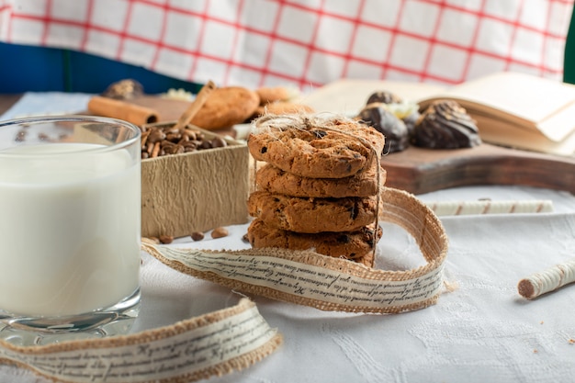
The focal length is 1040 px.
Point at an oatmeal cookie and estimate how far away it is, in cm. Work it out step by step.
Location: (314, 145)
Endpoints: (248, 140), (381, 150)
Span in the image = √((381 - 248)² + (150 - 140)²) = 133 px
True span ≈ 6.5 cm
Depth = focal length · true span / span in the image = 1040 · 6.5 / 133 = 50.8 cm
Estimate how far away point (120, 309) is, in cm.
46.7
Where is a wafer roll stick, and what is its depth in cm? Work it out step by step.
Location: (490, 207)
Endpoints: (429, 208), (552, 206)
Span in the image = √((552 - 429)² + (208 - 206)²) = 123 px
True span ≈ 7.3 cm
Depth = focal length · true span / span in the image = 1040 · 7.3 / 123 = 61.7 cm
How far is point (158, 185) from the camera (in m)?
0.579
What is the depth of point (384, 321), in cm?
48.9
